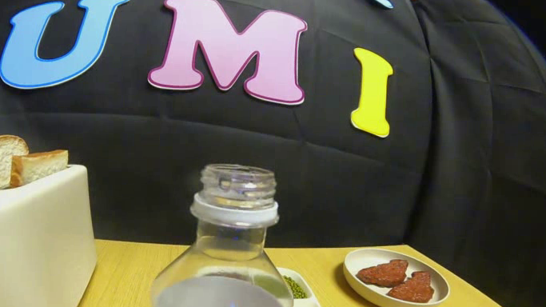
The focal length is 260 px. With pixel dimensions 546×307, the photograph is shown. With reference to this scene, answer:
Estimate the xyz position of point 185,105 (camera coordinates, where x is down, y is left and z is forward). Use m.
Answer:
(-0.116, 0.166, 0.494)

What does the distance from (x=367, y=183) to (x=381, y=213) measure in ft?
0.477

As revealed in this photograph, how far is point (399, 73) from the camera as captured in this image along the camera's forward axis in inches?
31.22

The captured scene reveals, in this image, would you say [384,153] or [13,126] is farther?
[384,153]

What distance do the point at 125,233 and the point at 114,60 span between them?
41.5 centimetres

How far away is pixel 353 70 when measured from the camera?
2.266 ft

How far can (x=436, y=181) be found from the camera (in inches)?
33.39

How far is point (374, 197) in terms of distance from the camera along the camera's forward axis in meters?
0.748

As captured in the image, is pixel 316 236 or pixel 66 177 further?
pixel 316 236

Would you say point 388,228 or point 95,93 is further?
point 388,228

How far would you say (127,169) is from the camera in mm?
447

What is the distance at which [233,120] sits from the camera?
0.540 m

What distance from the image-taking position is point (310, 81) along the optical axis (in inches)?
24.57

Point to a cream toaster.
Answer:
(15,256)

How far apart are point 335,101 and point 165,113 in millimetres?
413

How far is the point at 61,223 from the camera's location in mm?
179

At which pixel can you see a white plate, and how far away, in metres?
[396, 280], 0.338 metres

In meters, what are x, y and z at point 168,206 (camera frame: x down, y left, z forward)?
(0.118, 0.209, 0.483)

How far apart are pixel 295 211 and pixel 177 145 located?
0.326m
